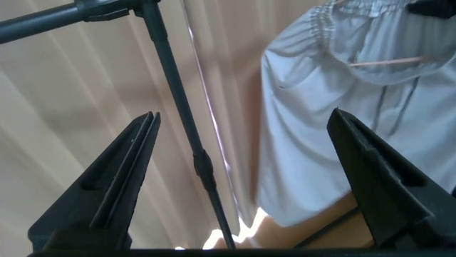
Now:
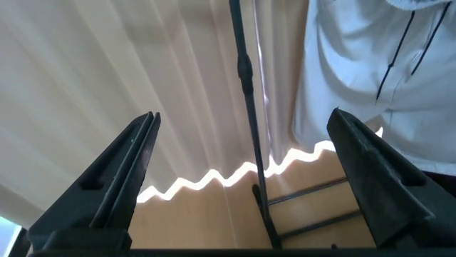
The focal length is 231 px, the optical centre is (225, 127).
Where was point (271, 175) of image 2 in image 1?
[243, 239]
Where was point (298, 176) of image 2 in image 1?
[273, 236]
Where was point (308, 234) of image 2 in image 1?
out of view
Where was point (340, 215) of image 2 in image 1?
out of view
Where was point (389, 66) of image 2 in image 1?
hidden
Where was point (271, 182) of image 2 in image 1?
[245, 247]
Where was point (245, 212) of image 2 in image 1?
out of view
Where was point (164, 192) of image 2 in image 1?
out of view
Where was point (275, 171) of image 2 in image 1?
[247, 235]
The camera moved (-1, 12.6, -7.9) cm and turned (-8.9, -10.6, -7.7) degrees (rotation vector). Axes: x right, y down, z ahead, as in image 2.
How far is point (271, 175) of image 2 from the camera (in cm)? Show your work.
Same point in image 1: (243, 239)
Lens distortion: small
With the camera's turn undone = (243, 239) rotated by (8.9, 10.6, 7.7) degrees = (272, 204)
Parallax in y = 204 - 175 = 29 px
Pixels from centre = 204 - 127 = 77 px
Depth = (focal length × move down - pixels from centre × move ahead) / parallax = (231 × 12.6 - 77 × (-7.9)) / 29 = (2910.6 - (-608.3)) / 29 = 3518.9 / 29 = 121.3 cm
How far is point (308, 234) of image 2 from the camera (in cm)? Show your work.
Same point in image 1: out of view, so can't triangulate
Estimated depth ≈ 98.4 cm
